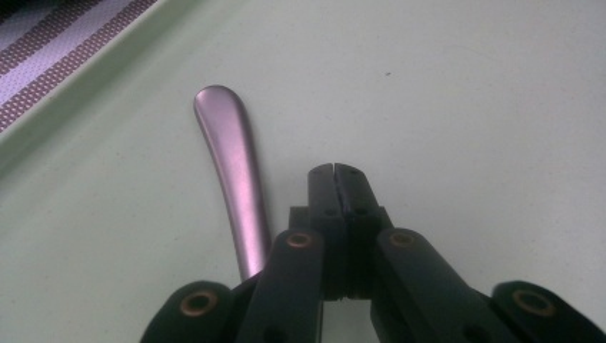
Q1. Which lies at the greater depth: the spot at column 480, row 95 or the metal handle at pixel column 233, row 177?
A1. The spot at column 480, row 95

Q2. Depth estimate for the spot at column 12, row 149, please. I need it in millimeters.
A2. 106mm

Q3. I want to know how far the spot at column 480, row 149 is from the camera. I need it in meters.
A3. 0.127m

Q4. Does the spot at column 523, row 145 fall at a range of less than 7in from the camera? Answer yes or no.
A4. Yes

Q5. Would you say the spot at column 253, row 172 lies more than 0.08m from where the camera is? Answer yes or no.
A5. Yes

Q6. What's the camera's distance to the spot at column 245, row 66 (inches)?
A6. 5.2in

